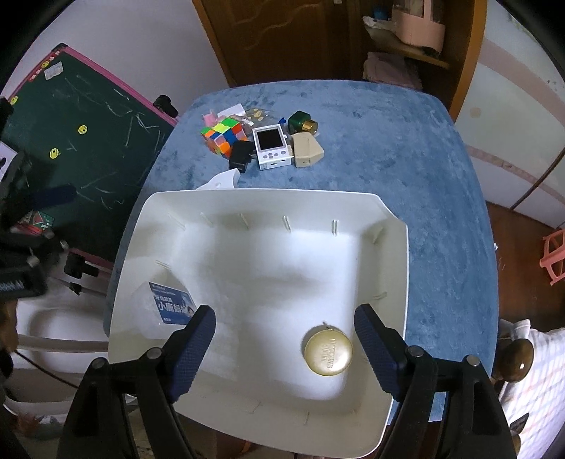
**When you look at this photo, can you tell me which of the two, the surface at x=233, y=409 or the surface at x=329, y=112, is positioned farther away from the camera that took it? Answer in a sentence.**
In terms of distance to the camera, between the surface at x=233, y=409 and the surface at x=329, y=112 the larger belongs to the surface at x=329, y=112.

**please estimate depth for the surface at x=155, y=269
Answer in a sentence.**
The z-distance from the camera to the surface at x=155, y=269 is 0.269 metres.

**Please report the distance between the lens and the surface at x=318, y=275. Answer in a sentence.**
Measured from the camera, the surface at x=318, y=275 is 0.255 metres away.

